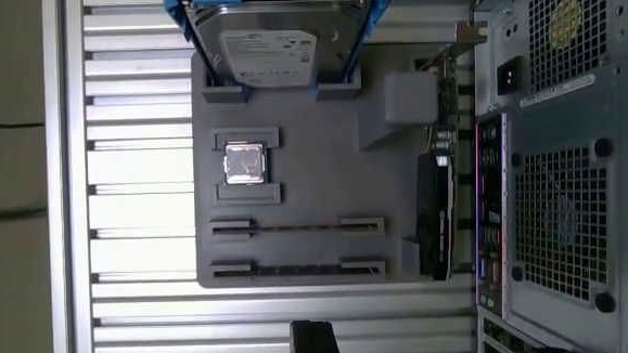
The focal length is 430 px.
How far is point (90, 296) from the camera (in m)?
0.380
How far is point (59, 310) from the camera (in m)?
0.378
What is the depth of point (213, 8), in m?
0.226
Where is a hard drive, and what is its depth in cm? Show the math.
Position in the image: (274, 30)
Edge pixels: (180, 27), (373, 27)
Span in the image = 373 - 180 = 193 px
True span ≈ 11.1 cm
Depth = focal length × true span / span in the image = 430 × 11.1 / 193 = 24.7 cm
